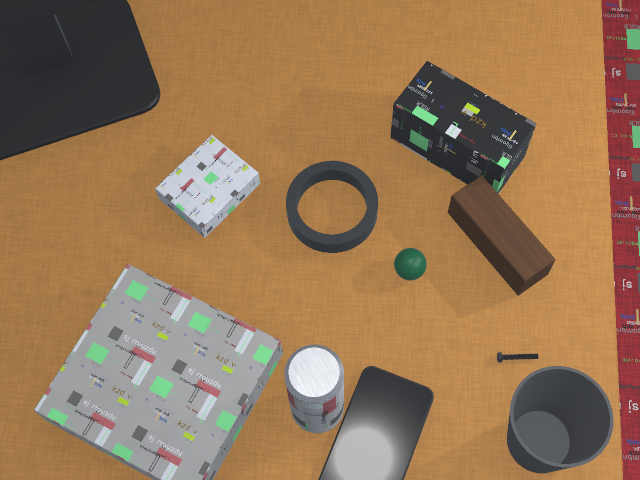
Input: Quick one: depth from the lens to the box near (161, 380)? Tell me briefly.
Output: Estimated at 0.967 meters.
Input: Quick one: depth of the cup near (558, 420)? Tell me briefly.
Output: Estimated at 0.987 meters.
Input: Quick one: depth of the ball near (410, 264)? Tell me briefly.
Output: Estimated at 1.024 meters.
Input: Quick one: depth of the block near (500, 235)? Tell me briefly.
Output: Estimated at 1.021 meters.
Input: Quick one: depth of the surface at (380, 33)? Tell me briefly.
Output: Estimated at 1.174 meters.
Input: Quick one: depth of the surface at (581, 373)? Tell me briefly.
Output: Estimated at 0.899 meters.
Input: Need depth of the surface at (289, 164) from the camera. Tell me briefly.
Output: 1.109 meters.
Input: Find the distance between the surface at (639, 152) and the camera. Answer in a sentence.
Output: I'd estimate 2.140 meters.
